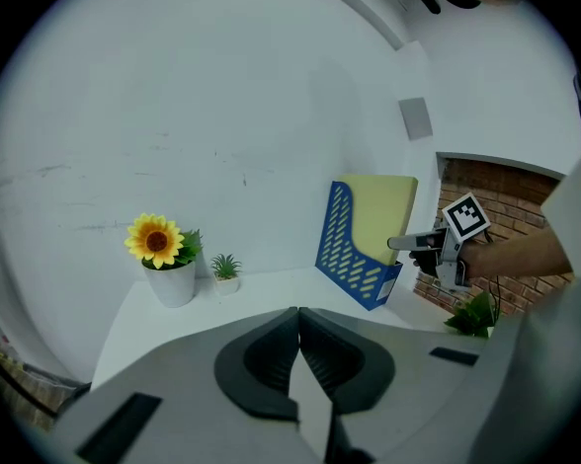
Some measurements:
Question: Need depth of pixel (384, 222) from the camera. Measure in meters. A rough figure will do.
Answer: 0.31 m

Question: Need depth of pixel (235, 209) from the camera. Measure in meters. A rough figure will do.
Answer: 0.36 m

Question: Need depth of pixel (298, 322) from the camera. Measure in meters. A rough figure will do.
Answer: 0.10 m

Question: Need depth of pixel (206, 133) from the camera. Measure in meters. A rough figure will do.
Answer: 0.28 m

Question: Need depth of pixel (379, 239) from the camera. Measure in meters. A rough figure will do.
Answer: 0.32 m

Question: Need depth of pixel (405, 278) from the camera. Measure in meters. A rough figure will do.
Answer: 0.76 m

